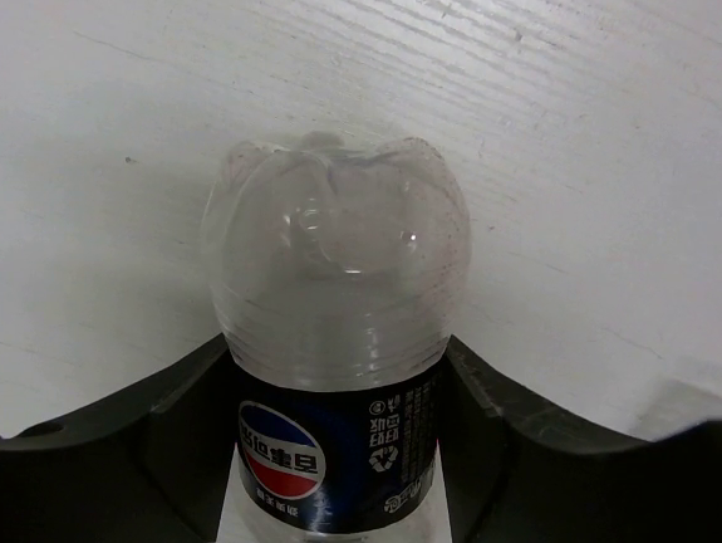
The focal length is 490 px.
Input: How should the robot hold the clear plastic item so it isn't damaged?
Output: Use a gentle, even squeeze, because thin plastic can dent easily.
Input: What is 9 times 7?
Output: 63
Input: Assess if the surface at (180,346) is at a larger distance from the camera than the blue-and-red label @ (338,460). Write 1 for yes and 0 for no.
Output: 1
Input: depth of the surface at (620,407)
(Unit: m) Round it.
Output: Approximately 0.18 m.
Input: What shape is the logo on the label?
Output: The logo is round, like a circle.
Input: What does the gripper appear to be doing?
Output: Gripping a plastic bottle
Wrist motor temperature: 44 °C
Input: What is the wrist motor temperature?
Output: 44 °C
